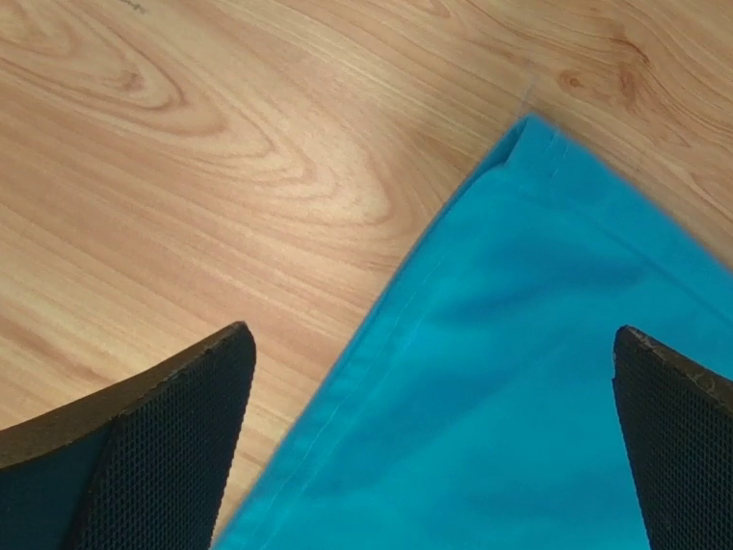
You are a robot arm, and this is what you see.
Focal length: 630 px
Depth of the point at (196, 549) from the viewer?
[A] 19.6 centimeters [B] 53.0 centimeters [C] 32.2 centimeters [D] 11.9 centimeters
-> D
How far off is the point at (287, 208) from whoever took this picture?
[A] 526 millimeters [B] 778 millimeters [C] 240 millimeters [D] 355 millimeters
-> C
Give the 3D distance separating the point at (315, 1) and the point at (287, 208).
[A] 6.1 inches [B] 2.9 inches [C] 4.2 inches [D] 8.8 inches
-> B
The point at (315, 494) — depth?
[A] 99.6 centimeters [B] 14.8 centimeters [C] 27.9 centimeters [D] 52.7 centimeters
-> C
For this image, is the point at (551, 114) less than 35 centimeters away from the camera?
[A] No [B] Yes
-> B
